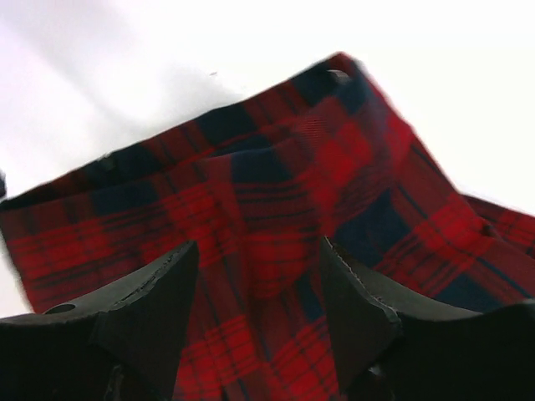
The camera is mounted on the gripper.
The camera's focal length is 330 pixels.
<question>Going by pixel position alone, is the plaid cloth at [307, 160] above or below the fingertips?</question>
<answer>above</answer>
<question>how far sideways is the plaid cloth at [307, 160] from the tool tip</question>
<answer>right: 2.2 centimeters</answer>
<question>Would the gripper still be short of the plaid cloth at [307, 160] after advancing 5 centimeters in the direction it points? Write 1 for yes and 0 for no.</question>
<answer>0</answer>
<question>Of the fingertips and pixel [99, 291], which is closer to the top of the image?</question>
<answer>the fingertips</answer>
